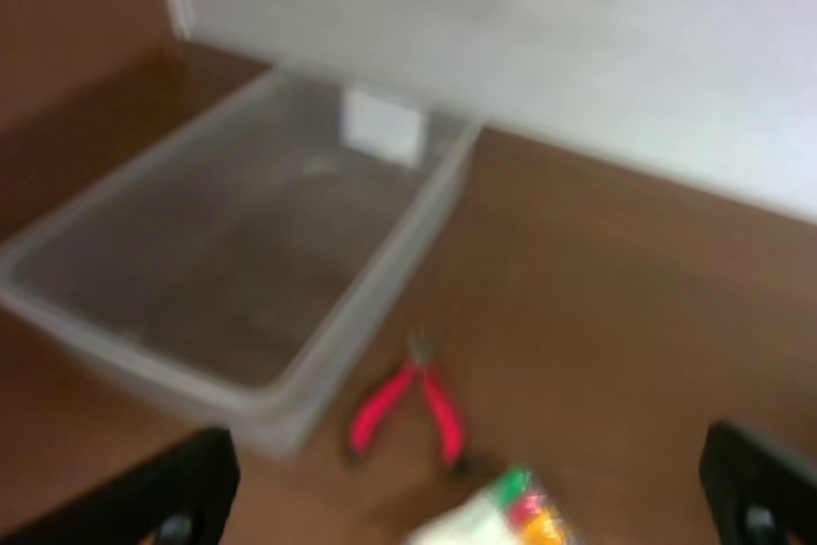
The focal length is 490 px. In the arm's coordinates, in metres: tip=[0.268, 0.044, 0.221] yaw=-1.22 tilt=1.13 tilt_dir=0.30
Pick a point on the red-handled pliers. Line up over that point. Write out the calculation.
Red-handled pliers: at (416, 370)
Spot straight below the gripper: below the image
Gap right in the image: about -0.013 m
Gap up in the image: about 0.136 m
Image right, in the arm's axes = (cos(yaw), sin(yaw)) = (cos(-1.22), sin(-1.22)) = (0.344, -0.939)
Image up, in the arm's axes = (-sin(yaw), cos(yaw)) = (0.939, 0.344)
Move = gap right * image right + gap up * image up = -0.013 * (0.344, -0.939) + 0.136 * (0.939, 0.344) = (0.123, 0.059) m
Target = tip + move = (0.268, 0.044) + (0.123, 0.059) = (0.391, 0.103) m
Distance to move = sqrt(0.123^2 + 0.059^2) = 0.136 m
Lined up already (within 0.02 m)? 0.136 >= 0.02, so no
